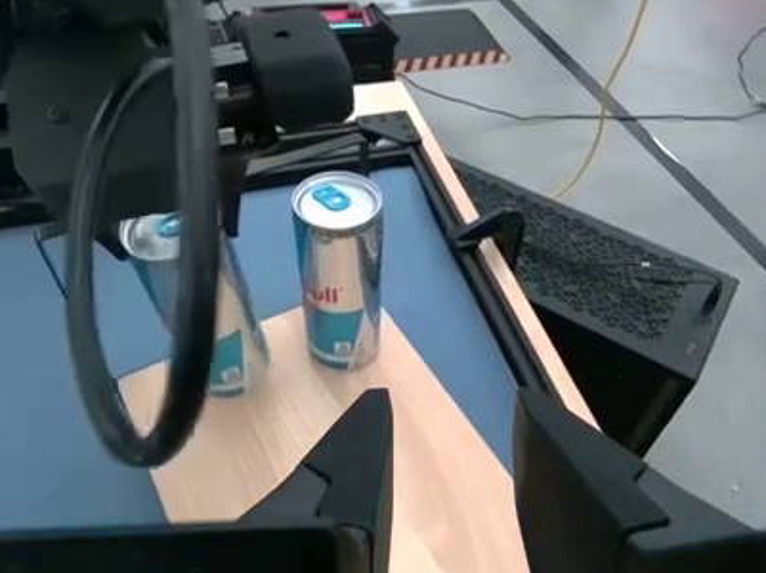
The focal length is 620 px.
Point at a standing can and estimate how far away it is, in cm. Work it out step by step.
Pixel: (337, 268)
Edges: (300, 270), (381, 270)
Span in the image = 381 - 300 = 81 px
True span ≈ 4.8 cm
Distance from the camera = focal length * true span / span in the image = 620 * 4.8 / 81 = 36.7 cm
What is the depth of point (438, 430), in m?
0.413
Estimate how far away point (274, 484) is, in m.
0.384
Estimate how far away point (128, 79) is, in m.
0.191
